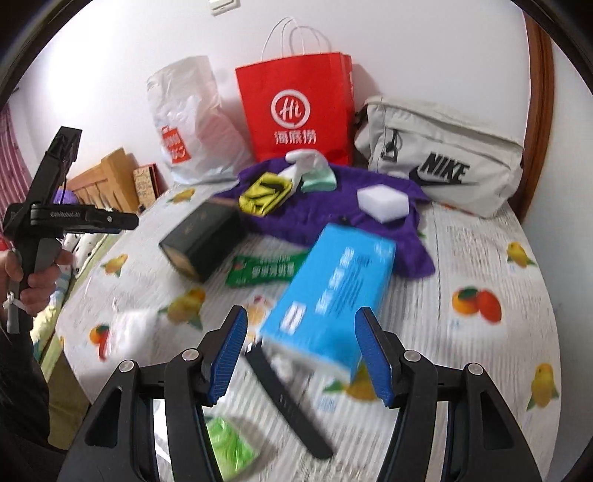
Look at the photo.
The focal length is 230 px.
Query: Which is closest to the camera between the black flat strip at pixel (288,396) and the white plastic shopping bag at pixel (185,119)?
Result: black flat strip
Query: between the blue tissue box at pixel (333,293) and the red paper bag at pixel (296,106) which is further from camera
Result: red paper bag
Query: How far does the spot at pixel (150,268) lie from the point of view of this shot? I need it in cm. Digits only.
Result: 34.0
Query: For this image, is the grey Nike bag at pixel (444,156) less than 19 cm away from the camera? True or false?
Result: false
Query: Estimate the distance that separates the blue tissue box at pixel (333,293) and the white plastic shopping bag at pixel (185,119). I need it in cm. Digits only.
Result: 46.8
